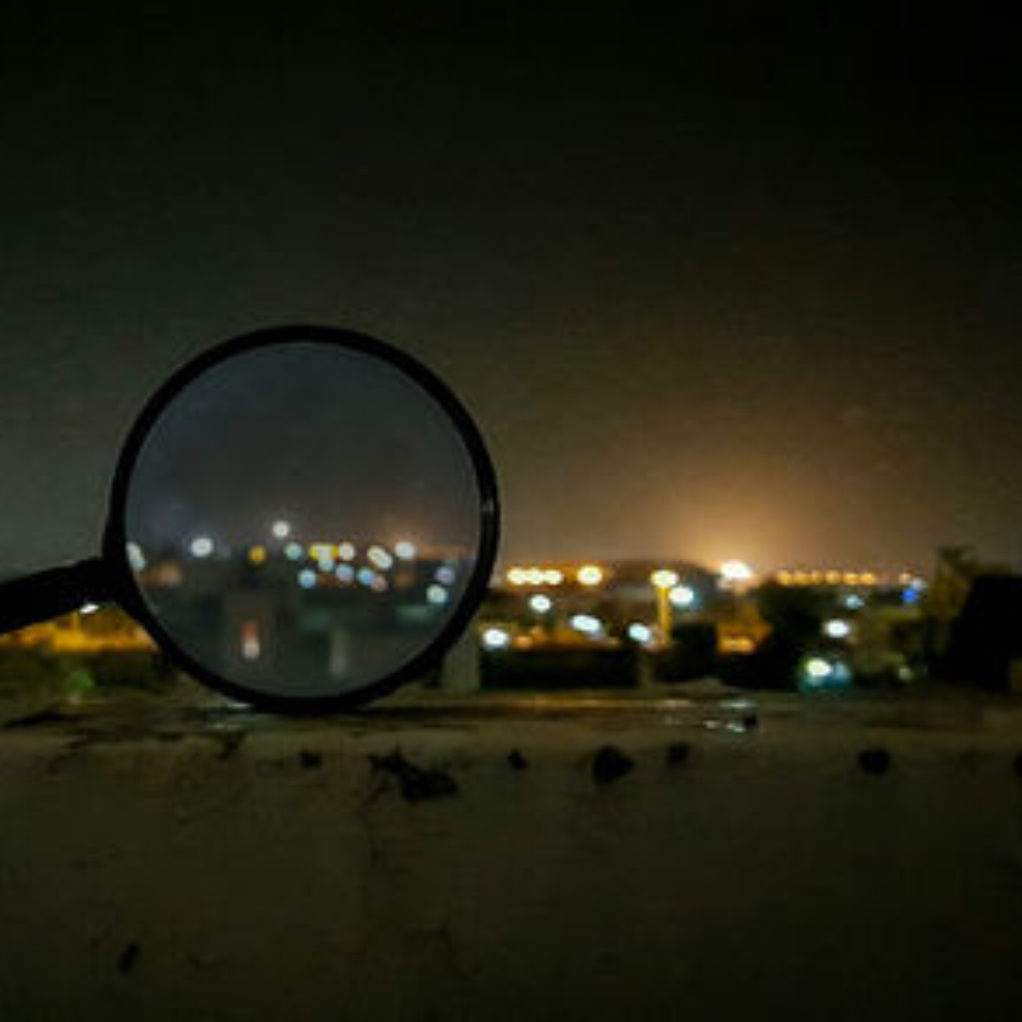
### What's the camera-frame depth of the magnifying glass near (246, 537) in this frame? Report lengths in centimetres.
I'd estimate 33 cm.

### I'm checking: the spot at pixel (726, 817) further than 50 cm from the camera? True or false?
false

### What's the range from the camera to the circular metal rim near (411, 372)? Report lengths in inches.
It's about 11 in away.

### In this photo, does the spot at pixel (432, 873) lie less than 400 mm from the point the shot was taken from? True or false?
true

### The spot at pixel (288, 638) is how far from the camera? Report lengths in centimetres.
That's 31 cm.

